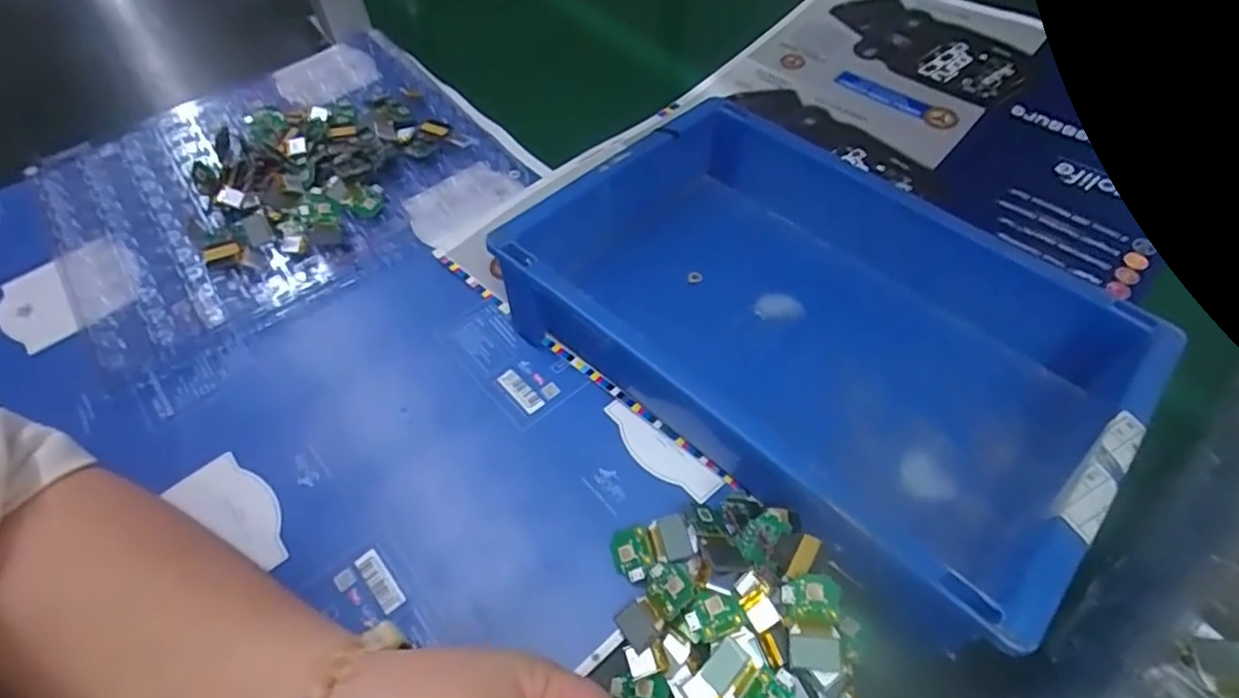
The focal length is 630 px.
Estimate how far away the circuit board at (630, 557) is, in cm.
30.7
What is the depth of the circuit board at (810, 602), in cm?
28.4
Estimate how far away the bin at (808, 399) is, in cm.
35.7
